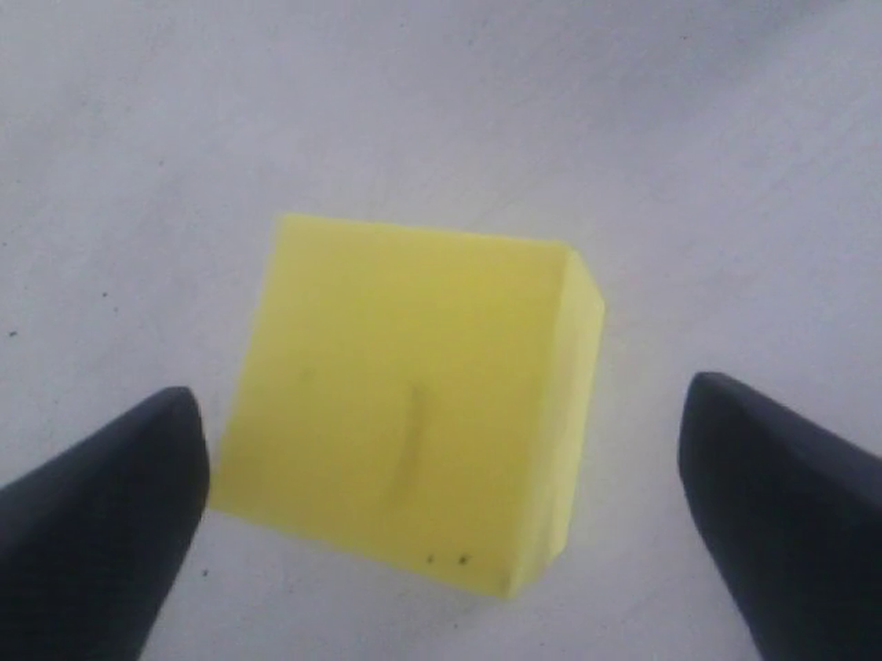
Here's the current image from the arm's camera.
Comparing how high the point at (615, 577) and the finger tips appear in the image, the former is lower.
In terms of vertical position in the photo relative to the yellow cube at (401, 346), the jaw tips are further down.
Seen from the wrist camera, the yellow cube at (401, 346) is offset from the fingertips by 0.2 inches to the left.
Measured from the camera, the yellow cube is 4.6 inches away.
